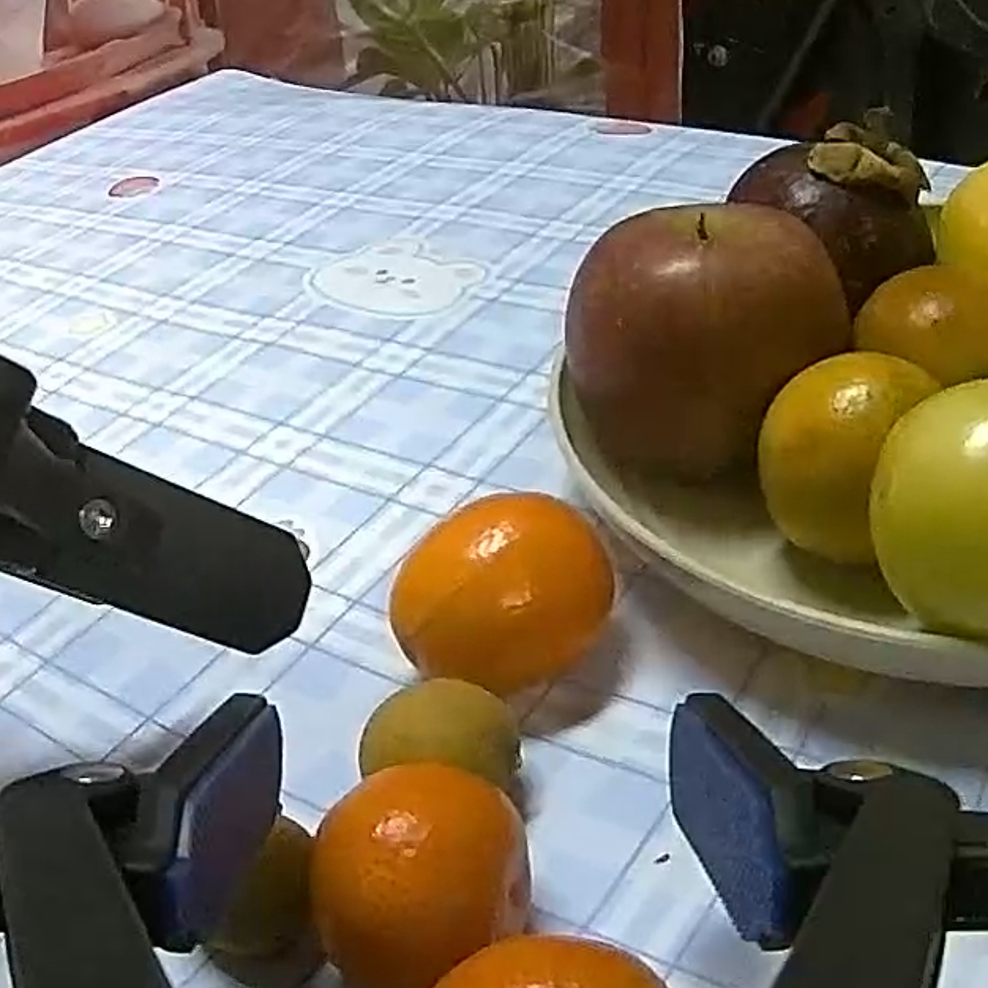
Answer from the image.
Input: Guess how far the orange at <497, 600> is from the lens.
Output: Around 204 mm.
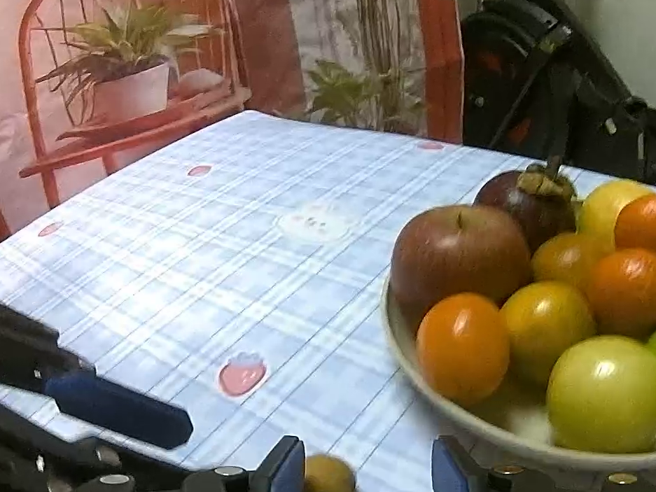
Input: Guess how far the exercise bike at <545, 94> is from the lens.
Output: Around 997 mm.
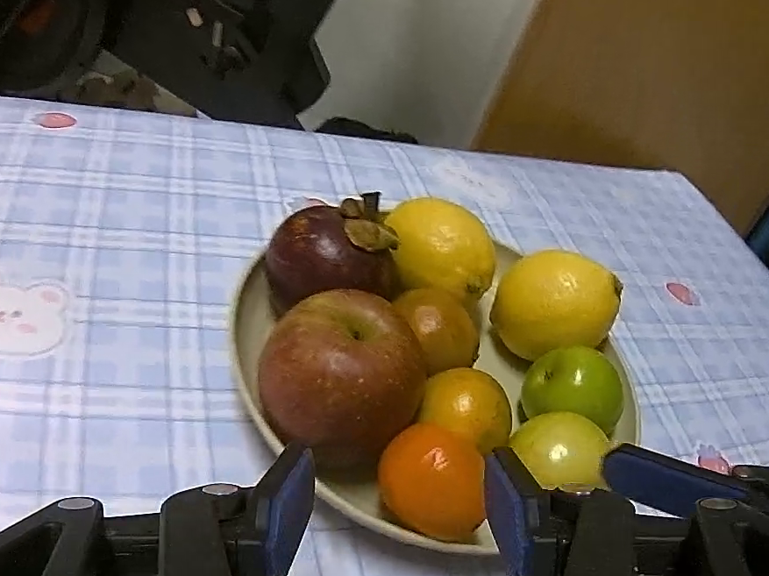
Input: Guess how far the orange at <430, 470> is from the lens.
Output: Around 213 mm.
